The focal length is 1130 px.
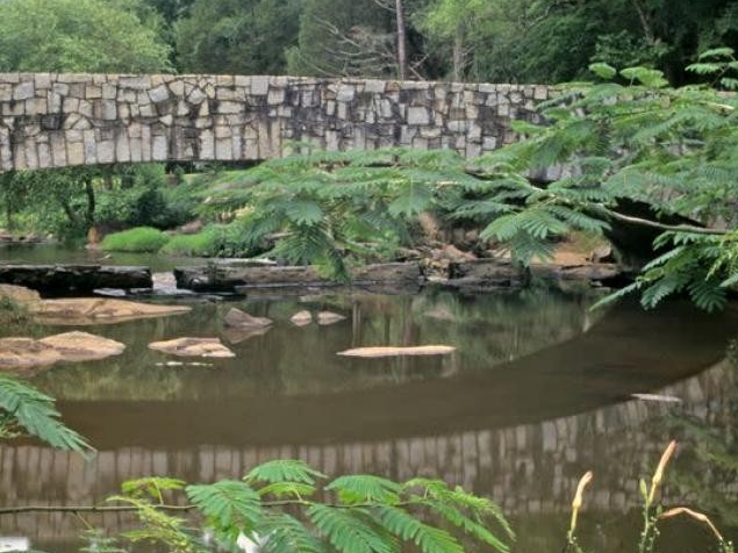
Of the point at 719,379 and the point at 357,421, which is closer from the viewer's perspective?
the point at 357,421

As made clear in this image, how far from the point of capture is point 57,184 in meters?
23.7

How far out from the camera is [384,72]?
30991 millimetres

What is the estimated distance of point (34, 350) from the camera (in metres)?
10.1

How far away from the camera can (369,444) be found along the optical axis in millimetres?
7337

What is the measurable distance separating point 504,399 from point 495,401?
0.13m

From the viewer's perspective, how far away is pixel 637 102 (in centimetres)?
446

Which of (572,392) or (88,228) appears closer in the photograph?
(572,392)

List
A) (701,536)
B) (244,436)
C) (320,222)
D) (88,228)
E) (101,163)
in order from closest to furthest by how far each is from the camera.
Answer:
(320,222) → (701,536) → (244,436) → (101,163) → (88,228)

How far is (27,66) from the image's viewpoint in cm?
2438

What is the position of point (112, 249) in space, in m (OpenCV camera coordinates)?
(-5.53, -0.59, 24.26)

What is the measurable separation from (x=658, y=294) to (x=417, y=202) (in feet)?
2.92

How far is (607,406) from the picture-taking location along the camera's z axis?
28.4 feet

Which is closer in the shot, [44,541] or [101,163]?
[44,541]

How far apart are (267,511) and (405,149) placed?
307 cm

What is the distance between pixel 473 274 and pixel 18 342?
9464 millimetres

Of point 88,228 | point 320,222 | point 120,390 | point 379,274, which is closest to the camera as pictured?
point 320,222

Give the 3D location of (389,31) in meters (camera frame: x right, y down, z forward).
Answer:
(0.57, -6.72, 31.00)

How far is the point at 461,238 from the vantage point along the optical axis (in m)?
21.8

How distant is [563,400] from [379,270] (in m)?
9.06

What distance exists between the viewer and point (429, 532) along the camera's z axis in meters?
1.49

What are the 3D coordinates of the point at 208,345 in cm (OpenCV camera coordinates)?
(-155, 67, 1091)

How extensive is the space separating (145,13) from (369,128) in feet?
84.1
